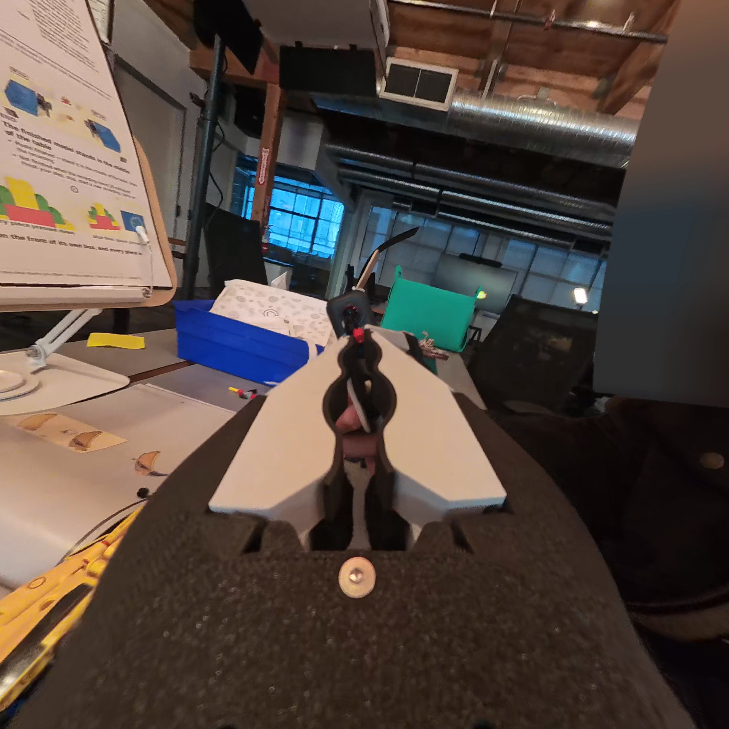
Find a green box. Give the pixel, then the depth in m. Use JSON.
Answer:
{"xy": [429, 311], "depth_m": 1.400}

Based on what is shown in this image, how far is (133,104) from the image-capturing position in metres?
3.58

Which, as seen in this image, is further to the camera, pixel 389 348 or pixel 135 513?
pixel 135 513

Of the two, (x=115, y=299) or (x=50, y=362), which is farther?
(x=50, y=362)

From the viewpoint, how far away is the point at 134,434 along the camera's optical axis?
1.077ft

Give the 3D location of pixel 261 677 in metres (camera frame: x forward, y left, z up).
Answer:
(0.040, 0.013, -0.041)

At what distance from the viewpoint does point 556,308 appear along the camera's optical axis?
1217 mm

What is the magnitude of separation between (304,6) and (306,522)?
0.84 m

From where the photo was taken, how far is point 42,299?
279 mm

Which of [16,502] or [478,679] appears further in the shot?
[16,502]

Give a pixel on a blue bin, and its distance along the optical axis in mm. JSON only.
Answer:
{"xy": [236, 347], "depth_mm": 527}

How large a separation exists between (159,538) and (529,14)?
4.27 metres

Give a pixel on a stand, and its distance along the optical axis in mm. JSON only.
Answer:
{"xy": [71, 158], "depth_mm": 329}

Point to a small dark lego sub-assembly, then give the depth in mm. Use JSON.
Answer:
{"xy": [349, 311], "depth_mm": 315}

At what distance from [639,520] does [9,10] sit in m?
0.79

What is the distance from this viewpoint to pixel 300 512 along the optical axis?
67mm

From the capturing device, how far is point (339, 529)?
27.5cm

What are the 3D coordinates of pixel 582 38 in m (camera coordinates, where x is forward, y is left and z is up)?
(2.776, -1.980, 2.956)

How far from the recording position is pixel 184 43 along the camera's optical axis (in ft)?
12.66

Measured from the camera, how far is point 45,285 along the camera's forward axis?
0.29 m
